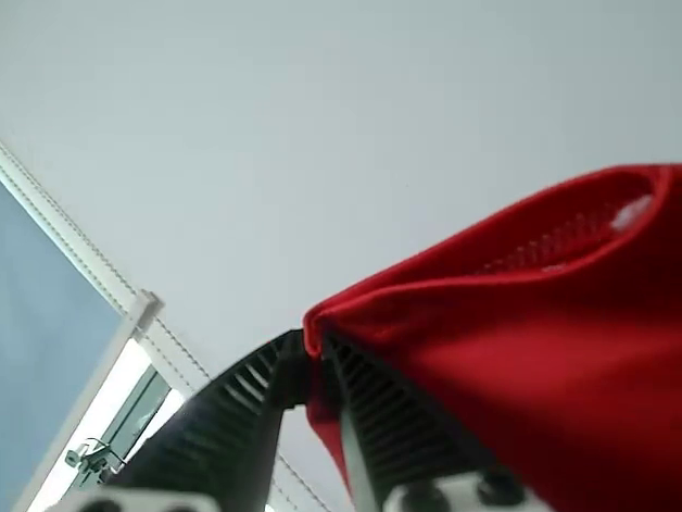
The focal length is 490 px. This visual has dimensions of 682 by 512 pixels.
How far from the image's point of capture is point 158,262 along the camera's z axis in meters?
0.67

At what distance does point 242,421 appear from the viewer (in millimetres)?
95

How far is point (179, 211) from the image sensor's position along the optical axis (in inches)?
25.63

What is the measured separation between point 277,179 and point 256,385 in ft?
1.61

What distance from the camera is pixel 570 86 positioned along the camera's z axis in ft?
1.41

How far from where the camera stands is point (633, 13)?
410mm

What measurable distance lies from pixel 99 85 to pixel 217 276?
1.209 feet

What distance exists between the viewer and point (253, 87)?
1.973ft

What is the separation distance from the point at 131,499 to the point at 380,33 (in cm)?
53.3

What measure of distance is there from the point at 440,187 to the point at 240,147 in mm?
263

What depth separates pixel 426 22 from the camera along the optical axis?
50.0cm

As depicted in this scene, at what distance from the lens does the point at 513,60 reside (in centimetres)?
45.7

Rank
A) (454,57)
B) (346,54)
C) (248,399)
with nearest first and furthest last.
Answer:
(248,399) < (454,57) < (346,54)

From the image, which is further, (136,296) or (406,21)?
(136,296)

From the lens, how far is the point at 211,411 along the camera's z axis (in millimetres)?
97

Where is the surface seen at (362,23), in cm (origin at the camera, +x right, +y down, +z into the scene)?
(2.3, -25.2, 53.4)

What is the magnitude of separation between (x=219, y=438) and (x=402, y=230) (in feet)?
1.39

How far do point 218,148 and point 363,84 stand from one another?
0.682 ft

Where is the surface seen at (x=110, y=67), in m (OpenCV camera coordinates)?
(-0.340, -0.277, 0.725)

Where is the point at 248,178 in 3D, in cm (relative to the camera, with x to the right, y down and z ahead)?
(-11.4, -9.4, 60.0)

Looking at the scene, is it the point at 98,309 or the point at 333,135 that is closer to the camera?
the point at 333,135

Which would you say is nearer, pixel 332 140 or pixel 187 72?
pixel 332 140

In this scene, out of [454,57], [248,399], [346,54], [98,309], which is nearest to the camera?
[248,399]
